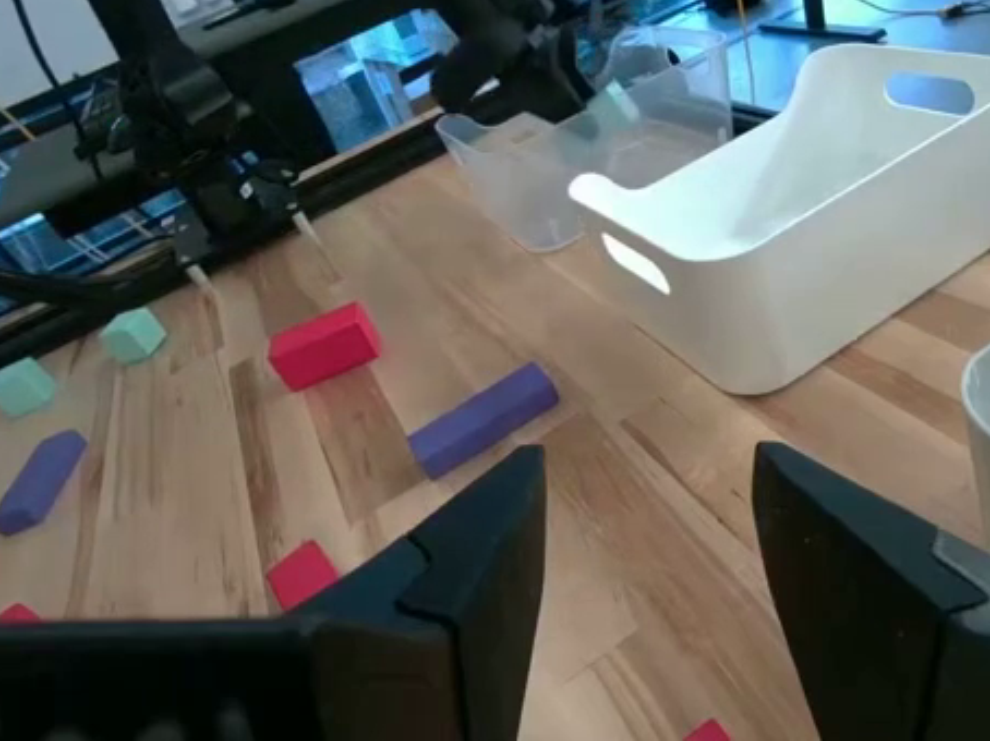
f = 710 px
With x increasing rightward in the image, would sorting the list [the red block at (x=328, y=345), the purple block at (x=517, y=399)] by ascending x leave it unchanged?
yes
Picture this frame reflected across its horizontal center line. On which side of the red block at (x=328, y=345), right or left, does the purple block at (x=517, y=399) land?
right
Which way should the camera pan to bring the white bin at (x=775, y=249) to the centre of the view, left or right?
right
